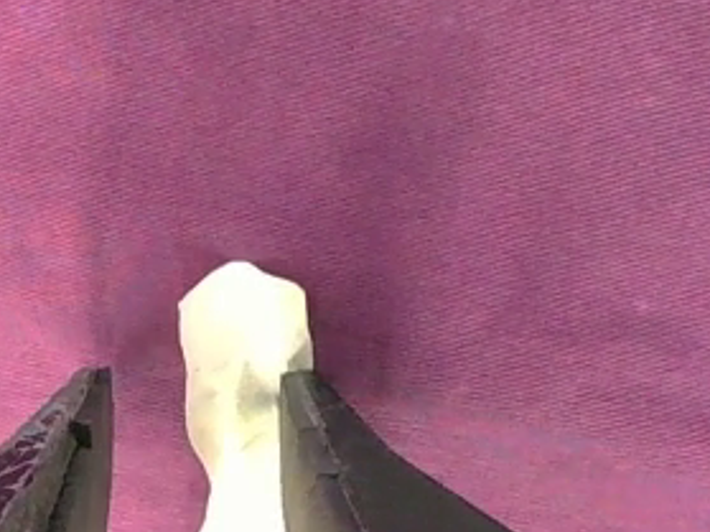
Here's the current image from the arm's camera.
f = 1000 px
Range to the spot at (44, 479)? Around 9.9 centimeters
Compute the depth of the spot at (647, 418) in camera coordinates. Around 14.7 centimeters
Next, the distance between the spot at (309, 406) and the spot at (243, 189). Around 3.1 centimeters
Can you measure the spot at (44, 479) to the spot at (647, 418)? Around 8.7 centimeters
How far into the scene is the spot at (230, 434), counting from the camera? Around 15.0 centimeters
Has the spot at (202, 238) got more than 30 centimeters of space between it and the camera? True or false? False
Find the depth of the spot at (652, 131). Around 13.2 centimeters
